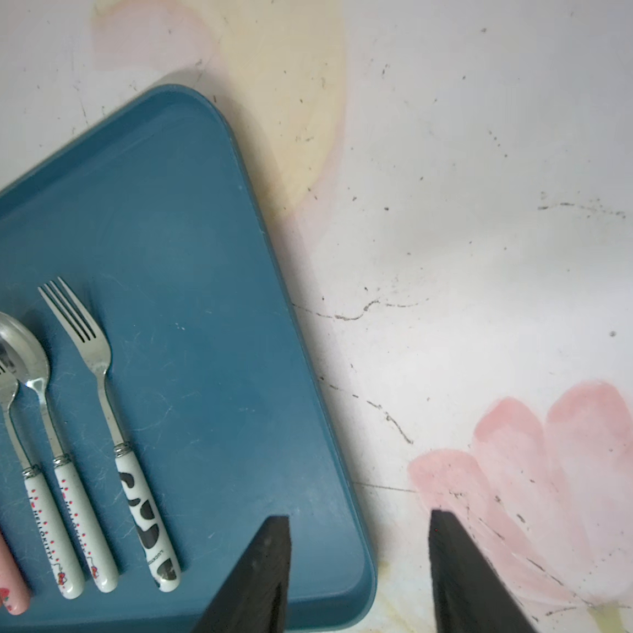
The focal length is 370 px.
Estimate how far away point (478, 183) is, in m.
0.16
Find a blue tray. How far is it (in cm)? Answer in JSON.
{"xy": [135, 216], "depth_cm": 20.4}
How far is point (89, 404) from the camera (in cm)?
23.2
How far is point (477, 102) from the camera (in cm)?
15.1
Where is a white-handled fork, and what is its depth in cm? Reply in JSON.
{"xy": [83, 328], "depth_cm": 22.1}
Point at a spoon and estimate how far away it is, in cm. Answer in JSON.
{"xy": [14, 342], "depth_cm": 22.1}
